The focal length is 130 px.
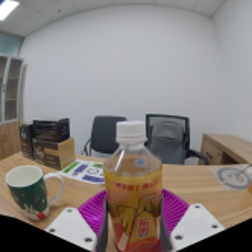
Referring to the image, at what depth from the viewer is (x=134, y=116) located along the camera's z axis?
5.073 feet

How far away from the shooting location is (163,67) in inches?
55.53

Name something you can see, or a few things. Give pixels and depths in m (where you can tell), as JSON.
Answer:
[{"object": "cabinet", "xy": [5, 96]}, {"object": "clear plastic bottle", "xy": [134, 198]}, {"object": "dark green mug", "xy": [28, 190], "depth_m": 0.151}, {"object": "wooden table", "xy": [214, 198], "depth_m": 0.249}]

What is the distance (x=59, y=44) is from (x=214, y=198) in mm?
2361

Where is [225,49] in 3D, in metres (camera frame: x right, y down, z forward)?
(1.240, -1.034, 1.091)

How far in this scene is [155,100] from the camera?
1482mm

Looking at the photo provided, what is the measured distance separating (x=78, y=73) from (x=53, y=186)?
161.0 centimetres

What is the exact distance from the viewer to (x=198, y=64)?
4.346 feet

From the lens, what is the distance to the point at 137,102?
4.983ft

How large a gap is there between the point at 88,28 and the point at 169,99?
1541 mm

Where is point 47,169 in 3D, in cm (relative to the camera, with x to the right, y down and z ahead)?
(-27.8, 14.5, 38.9)

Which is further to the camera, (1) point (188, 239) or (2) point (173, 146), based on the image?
(2) point (173, 146)

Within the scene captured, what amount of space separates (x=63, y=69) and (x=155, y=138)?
1.582m

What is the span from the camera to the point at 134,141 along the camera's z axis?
107mm

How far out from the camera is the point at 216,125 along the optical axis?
138.2 cm

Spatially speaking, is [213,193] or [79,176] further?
[79,176]

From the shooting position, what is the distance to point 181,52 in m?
1.338

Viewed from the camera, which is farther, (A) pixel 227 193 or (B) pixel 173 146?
(B) pixel 173 146
